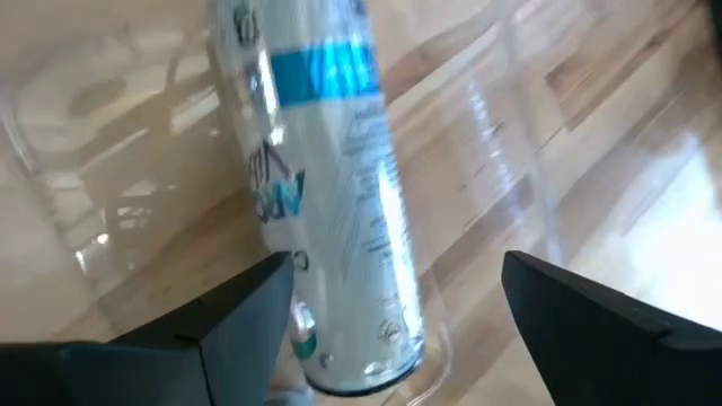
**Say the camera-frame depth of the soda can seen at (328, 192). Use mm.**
116 mm.

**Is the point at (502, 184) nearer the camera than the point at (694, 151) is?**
Yes.

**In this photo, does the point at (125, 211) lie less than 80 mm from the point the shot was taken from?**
No.

